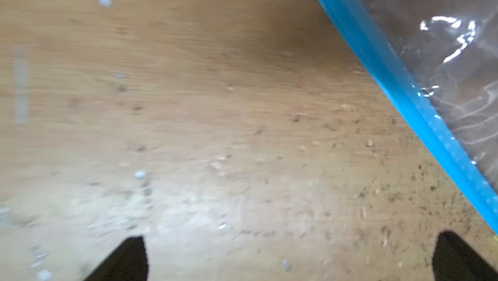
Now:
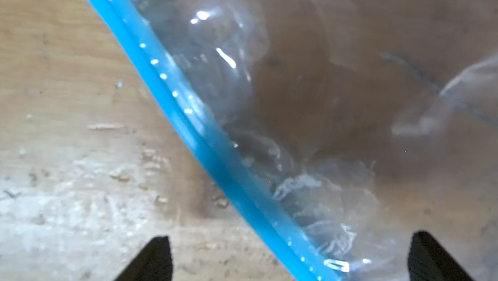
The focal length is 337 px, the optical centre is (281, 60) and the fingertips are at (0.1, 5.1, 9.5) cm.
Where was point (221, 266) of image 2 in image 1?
[353, 125]
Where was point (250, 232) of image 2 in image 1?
[376, 94]
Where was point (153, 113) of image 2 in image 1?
[308, 5]
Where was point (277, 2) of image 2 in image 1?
out of view
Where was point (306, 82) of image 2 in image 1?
out of view
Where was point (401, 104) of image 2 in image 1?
out of view
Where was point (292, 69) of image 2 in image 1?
out of view
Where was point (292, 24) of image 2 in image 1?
out of view
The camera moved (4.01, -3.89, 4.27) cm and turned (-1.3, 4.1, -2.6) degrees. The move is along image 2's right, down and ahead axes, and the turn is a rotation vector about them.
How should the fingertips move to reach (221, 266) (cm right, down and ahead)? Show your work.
Match in image 1: (353, 125)
Lens distortion: small
Corrected for the turn = (353, 125) rotated by (1.3, -4.1, 2.6) degrees = (325, 119)
Disparity in y = 119 - 266 = -147 px
Pixels from centre = 119 - 60 = 59 px
Depth = (focal length × move down - pixels from centre × move ahead) / disparity = (337 × (-3.89) - 59 × 4.27) / (-147) = (-1310.93 - 251.93) / (-147) = -1562.86 / (-147) = 10.6 cm
Right of the camera ≈ -1.9 cm
Down from the camera ≈ 6.0 cm
From the fingertips = (right, down, depth) - fingertips = (-1.9, 6.0, 10.6) - (0.1, 5.1, 9.5) = (-2.0, 0.9, 1.1) cm
If I closed now, would that point be between the fingertips? maybe
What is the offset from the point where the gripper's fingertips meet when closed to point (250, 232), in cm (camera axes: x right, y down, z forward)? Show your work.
Match in image 1: (376, 94)
Lens distortion: small
Corrected for the turn = (376, 94) rotated by (1.3, -4.1, 2.6) degrees = (349, 89)
Disparity in y = 89 - 232 = -143 px
Pixels from centre = 89 - 60 = 29 px
Depth = (focal length × move down - pixels from centre × move ahead) / disparity = (337 × (-3.89) - 29 × 4.27) / (-143) = (-1310.93 - 123.83) / (-143) = -1434.76 / (-143) = 10.0 cm
Right of the camera ≈ -0.9 cm
Down from the camera ≈ 4.7 cm
From the fingertips = (right, down, depth) - fingertips = (-0.9, 4.7, 10.0) - (0.1, 5.1, 9.5) = (-1.0, -0.4, 0.5) cm
If I closed now, would that point be between the fingertips? maybe
